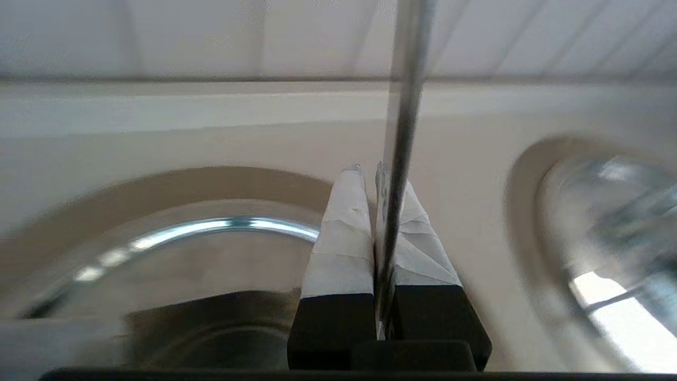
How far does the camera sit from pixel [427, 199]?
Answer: 27.7 cm
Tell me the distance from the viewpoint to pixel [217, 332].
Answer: 18.1 cm
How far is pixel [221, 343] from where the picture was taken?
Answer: 17.9 cm
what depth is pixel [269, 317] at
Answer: 19.2 cm
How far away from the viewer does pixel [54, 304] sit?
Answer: 16.7 cm
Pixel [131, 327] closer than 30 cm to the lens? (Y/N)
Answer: Y
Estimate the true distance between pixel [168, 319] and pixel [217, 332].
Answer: 2.6 cm
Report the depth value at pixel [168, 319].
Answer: 17.8 cm
